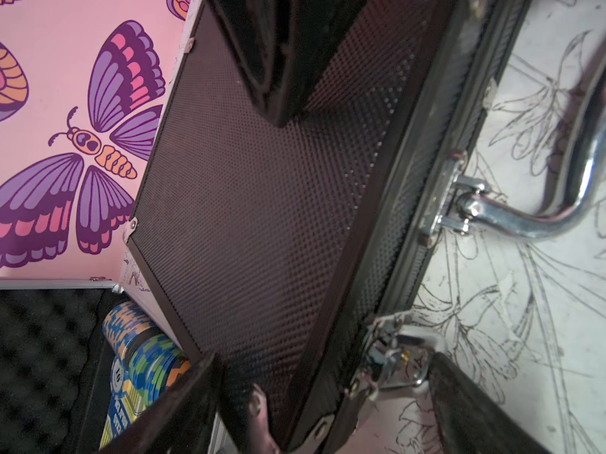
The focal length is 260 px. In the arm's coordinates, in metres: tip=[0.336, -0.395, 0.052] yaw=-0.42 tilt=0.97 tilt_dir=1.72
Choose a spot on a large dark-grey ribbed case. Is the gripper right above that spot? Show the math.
Large dark-grey ribbed case: pixel (275, 244)
Where the gripper would land: (326, 366)
Error right in the picture ≈ -0.006 m
Error up in the picture ≈ 0.041 m
Picture right, in the arm's axes = (cos(yaw), sin(yaw)) = (cos(-0.42), sin(-0.42)) = (0.913, -0.408)
Picture up, in the arm's axes = (-sin(yaw), cos(yaw)) = (0.408, 0.913)
Move = error right · picture right + error up · picture up = -0.006 · (0.913, -0.408) + 0.041 · (0.408, 0.913) = (0.011, 0.040) m
Target = tip + move = (0.336, -0.395) + (0.011, 0.040) = (0.347, -0.355) m
Length of the move = √(0.011² + 0.040²) = 0.041 m
Lined up (within 0.02 m)? 0.041 ≥ 0.02, so no
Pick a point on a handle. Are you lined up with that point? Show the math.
Handle: pixel (598, 122)
Where the gripper would land: (326, 366)
Error right in the picture ≈ 0.093 m
Error up in the picture ≈ 0.076 m
Picture right, in the arm's axes = (cos(yaw), sin(yaw)) = (cos(-0.42), sin(-0.42)) = (0.913, -0.408)
Picture up, in the arm's axes = (-sin(yaw), cos(yaw)) = (0.408, 0.913)
Move = error right · picture right + error up · picture up = 0.093 · (0.913, -0.408) + 0.076 · (0.408, 0.913) = (0.116, 0.031) m
Target = tip + move = (0.336, -0.395) + (0.116, 0.031) = (0.452, -0.364) m
Length of the move = √(0.116² + 0.031²) = 0.120 m
Lined up (within 0.02 m)? 0.120 ≥ 0.02, so no
